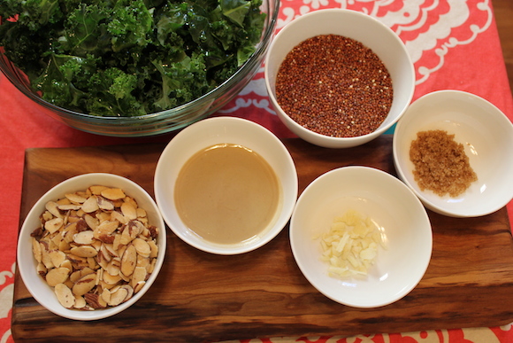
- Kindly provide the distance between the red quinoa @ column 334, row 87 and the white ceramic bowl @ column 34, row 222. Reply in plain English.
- I get 25.8 centimetres.
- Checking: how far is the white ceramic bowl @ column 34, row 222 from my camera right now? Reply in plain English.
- About 44.8 centimetres.
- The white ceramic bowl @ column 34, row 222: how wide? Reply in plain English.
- I'd estimate 11.1 centimetres.
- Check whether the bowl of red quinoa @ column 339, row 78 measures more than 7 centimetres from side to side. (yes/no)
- yes
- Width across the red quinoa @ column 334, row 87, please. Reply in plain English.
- Approximately 9.7 centimetres.
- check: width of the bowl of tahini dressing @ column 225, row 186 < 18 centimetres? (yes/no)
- yes
